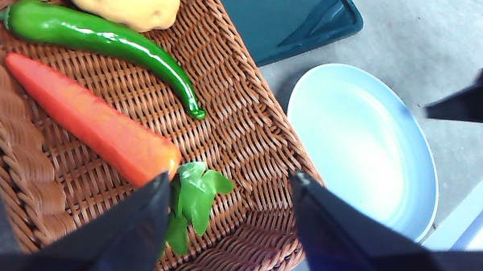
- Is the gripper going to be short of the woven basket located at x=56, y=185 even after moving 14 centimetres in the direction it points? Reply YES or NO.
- NO
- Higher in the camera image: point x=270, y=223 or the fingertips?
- In the camera image, the fingertips appear higher than point x=270, y=223.
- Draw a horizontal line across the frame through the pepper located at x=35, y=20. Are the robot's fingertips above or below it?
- In the frame, the robot's fingertips are below the pepper located at x=35, y=20.
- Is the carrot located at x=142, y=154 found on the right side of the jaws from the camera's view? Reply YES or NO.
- NO
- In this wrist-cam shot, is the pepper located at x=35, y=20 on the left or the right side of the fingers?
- To reach the pepper located at x=35, y=20, the hand has to go left.
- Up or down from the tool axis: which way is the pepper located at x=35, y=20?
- In the gripper's frame, pointing straight at the pepper located at x=35, y=20 requires the gripper to move up.
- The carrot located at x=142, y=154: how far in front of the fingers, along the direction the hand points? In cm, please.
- Only counting the approach direction, the carrot located at x=142, y=154 is forward of the fingertip plane by 10.1 centimetres.
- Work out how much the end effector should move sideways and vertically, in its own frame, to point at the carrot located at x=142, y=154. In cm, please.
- In the gripper's frame, pointing the fingers straight at the carrot located at x=142, y=154 calls for a shift of 5.9 centimetres to the left and 4.1 centimetres down.
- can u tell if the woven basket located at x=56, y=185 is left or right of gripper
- Compared with the jaws, the woven basket located at x=56, y=185 is off to the left.
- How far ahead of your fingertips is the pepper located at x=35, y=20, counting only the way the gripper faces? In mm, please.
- The pepper located at x=35, y=20 lies ahead of the gripper tips, along the gripper axis, by 151 millimetres.
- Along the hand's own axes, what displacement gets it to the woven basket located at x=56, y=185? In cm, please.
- The fingertips will meet the woven basket located at x=56, y=185 after a gripper-frame move of 11.4 centimetres to the left, 5.9 centimetres down and 9.3 centimetres forward.
